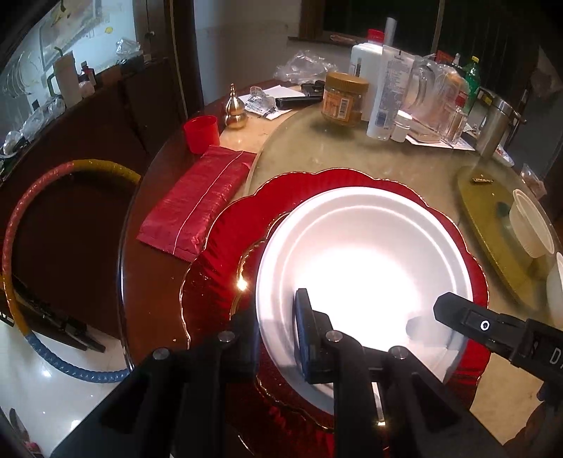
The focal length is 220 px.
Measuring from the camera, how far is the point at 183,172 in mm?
277

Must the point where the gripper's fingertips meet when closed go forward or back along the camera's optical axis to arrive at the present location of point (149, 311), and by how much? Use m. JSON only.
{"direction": "forward", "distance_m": 0.038}

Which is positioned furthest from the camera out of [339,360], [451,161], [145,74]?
[145,74]

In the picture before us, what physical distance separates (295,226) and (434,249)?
0.323ft

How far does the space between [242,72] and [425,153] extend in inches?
59.58

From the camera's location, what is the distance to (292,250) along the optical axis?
0.114 m

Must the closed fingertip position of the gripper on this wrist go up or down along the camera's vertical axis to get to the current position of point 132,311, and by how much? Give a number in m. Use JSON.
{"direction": "down", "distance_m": 0.036}

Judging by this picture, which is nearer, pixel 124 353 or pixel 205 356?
pixel 205 356

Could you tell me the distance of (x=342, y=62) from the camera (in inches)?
41.65

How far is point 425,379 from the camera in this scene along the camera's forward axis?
0.048m

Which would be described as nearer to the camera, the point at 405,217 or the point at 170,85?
the point at 405,217

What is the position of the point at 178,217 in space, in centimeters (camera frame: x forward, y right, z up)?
(21.0, -10.6, 2.2)

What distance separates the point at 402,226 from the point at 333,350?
101 millimetres

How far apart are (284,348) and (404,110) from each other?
18.79 inches

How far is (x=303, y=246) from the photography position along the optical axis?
122 millimetres

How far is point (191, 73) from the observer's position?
3.563 feet

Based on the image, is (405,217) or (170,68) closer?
(405,217)

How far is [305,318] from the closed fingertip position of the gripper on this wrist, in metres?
0.043

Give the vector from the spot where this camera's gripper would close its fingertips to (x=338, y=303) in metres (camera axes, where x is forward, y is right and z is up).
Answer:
(0.002, 0.039, -0.007)

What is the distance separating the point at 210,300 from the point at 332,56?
5.271ft

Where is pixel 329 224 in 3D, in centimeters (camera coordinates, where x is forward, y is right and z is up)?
(13.0, 3.1, 0.9)

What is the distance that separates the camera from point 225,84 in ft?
4.430

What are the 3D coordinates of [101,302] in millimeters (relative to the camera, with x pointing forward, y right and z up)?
(681, -780, -280)

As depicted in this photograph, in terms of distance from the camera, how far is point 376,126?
0.283m

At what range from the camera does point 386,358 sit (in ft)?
0.216

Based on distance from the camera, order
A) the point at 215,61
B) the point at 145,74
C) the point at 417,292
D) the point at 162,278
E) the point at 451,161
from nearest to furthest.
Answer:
the point at 417,292 < the point at 162,278 < the point at 451,161 < the point at 145,74 < the point at 215,61

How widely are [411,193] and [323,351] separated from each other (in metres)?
0.145
